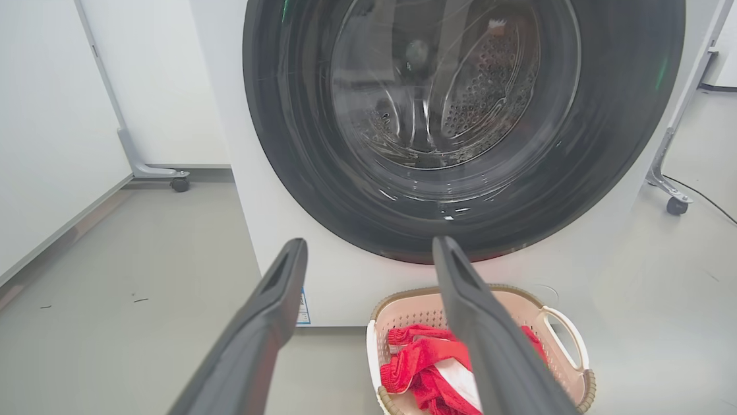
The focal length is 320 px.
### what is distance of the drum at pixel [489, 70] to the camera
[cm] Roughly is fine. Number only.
38

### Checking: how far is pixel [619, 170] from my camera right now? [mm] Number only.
355

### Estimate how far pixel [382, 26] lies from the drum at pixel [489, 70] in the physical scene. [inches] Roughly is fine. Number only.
6

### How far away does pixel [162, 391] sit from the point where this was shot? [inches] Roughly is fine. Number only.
20

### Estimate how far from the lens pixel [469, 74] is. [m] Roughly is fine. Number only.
0.39

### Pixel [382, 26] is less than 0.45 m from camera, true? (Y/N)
Y

